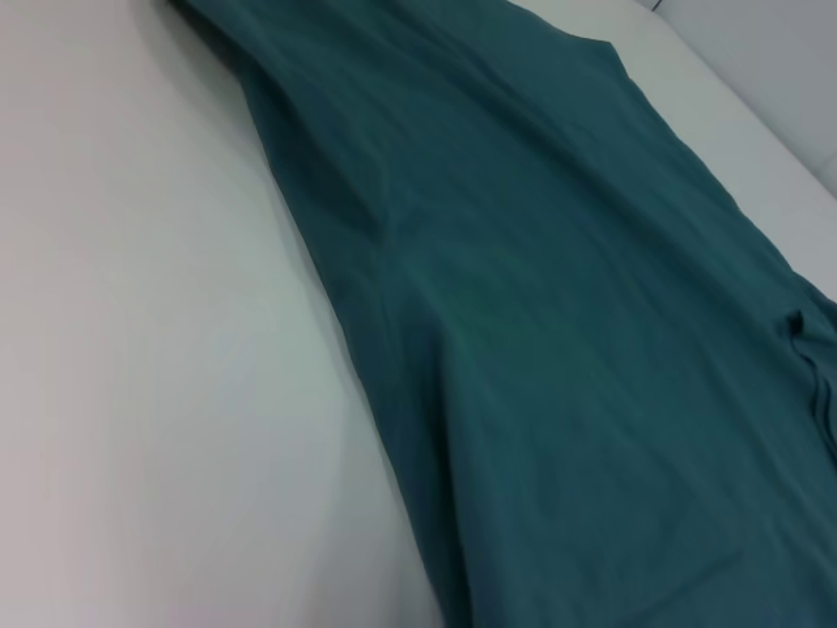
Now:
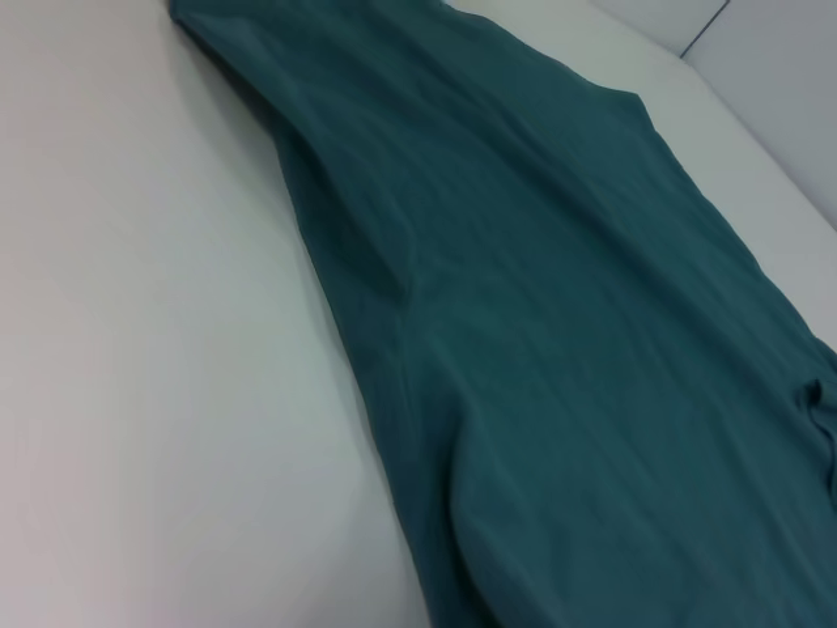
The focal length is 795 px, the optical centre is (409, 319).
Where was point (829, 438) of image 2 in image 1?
[812, 366]
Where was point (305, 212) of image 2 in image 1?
[274, 149]
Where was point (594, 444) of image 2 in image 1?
[577, 370]
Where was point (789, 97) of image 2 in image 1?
[761, 43]
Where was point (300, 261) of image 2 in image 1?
[270, 196]
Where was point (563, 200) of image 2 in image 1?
[538, 142]
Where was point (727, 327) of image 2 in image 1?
[707, 263]
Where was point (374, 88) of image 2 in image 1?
[341, 31]
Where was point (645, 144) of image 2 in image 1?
[619, 90]
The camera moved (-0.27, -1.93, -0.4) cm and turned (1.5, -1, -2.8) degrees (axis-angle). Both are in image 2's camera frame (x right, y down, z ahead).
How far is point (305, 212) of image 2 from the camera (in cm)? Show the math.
Match in image 1: (274, 149)
Lens distortion: small
Without the rotation = (274, 149) rotated by (-1.5, 1, 2.8) degrees = (297, 165)
Shift in y = 165 - 212 = -47 px
Pixels from centre = 165 - 319 = -154 px
Depth = (focal length × move down - pixels from centre × move ahead) / shift = (795 × (-1.93) - (-154) × (-0.4)) / (-47) = (-1534.35 - 61.6) / (-47) = -1595.95 / (-47) = 34.0 cm
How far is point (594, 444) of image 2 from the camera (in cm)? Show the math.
Match in image 1: (577, 370)
Lens distortion: small
Without the rotation = (577, 370) rotated by (-1.5, 1, 2.8) degrees = (589, 400)
Shift in y = 400 - 444 = -44 px
Pixels from centre = 400 - 319 = 81 px
Depth = (focal length × move down - pixels from centre × move ahead) / shift = (795 × (-1.93) - 81 × (-0.4)) / (-44) = (-1534.35 - (-32.4)) / (-44) = -1501.95 / (-44) = 34.1 cm
